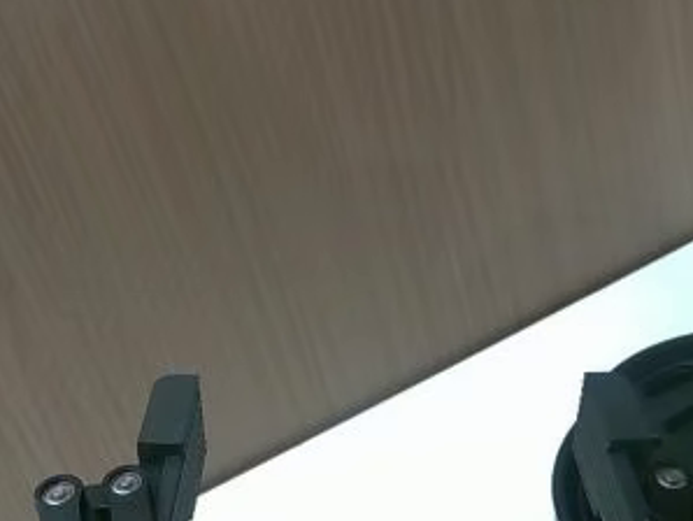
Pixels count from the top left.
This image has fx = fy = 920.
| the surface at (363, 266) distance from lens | 40.9 centimeters. |
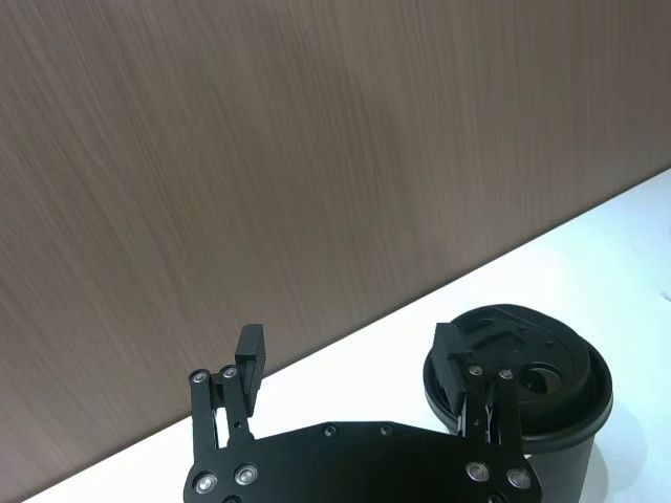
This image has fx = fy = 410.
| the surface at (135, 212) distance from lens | 31.3 centimeters. |
